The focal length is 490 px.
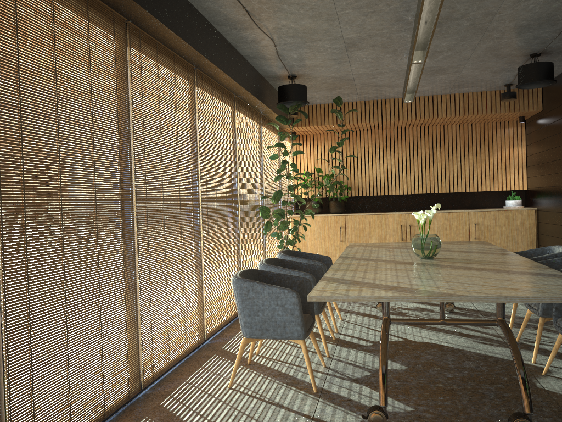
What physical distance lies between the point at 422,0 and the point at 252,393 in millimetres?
3219

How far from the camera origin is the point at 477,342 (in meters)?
5.11

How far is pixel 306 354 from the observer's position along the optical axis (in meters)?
4.01

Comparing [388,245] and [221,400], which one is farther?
[388,245]

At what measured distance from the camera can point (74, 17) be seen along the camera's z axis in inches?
129

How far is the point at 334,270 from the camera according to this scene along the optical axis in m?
4.30

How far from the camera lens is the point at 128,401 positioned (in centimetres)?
385

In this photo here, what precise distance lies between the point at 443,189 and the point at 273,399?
7696 mm

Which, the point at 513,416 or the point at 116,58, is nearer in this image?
the point at 513,416

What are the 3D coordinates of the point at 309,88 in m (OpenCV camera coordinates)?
(0.49, -2.11, 8.36)

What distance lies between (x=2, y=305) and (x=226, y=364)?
251 cm

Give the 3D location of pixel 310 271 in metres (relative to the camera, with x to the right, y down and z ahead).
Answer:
(0.33, 0.67, 5.43)

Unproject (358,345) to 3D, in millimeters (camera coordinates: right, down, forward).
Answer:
(819, 1425, 5167)

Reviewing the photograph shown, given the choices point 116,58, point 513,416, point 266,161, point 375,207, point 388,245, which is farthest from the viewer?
point 375,207

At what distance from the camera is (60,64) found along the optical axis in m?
3.12

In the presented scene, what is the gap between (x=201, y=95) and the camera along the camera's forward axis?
219 inches

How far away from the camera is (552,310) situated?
4.38 metres

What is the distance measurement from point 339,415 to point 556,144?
689cm

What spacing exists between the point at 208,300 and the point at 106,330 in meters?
2.09

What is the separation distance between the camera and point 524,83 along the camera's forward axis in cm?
673

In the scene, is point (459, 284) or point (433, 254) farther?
point (433, 254)

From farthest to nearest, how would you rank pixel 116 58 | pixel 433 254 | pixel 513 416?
pixel 433 254 > pixel 116 58 > pixel 513 416

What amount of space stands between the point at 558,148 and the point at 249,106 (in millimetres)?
5202
